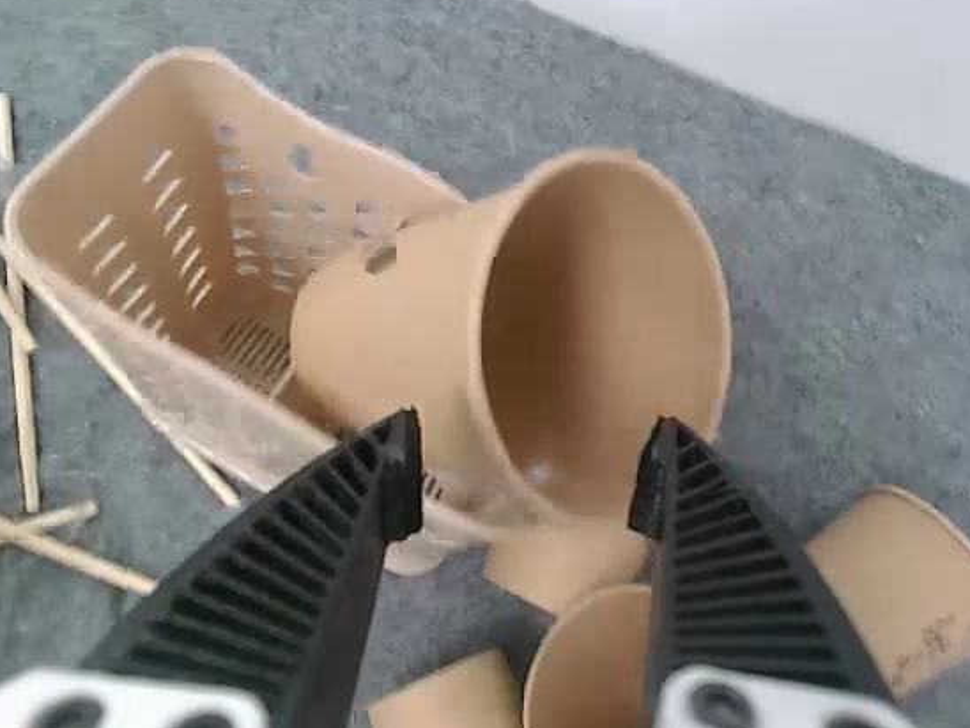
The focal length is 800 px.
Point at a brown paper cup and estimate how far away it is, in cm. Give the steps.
Location: (924, 601)
Opposite edges: (862, 499), (962, 662)
Apparent span = √((962 - 862)² + (662 - 499)²) = 191 px
Actual span ≈ 7.2 cm
Depth = focal length · actual span / apparent span = 800 · 7.2 / 191 = 30.2 cm
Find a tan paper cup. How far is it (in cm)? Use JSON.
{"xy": [615, 624], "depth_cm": 30.0}
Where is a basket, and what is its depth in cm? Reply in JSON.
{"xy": [170, 229], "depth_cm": 27.4}
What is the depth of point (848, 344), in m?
0.404
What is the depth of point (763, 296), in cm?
40.6
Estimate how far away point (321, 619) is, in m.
0.087
